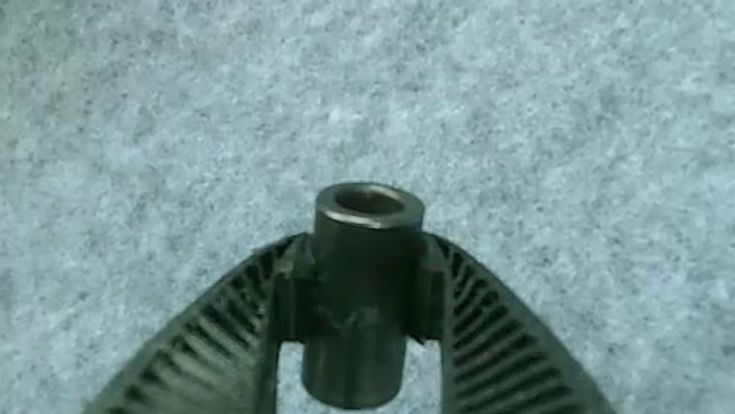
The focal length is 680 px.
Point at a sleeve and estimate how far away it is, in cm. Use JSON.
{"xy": [355, 334], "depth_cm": 11.0}
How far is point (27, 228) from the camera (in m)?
0.202
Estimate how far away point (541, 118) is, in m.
0.158
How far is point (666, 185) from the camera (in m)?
0.146
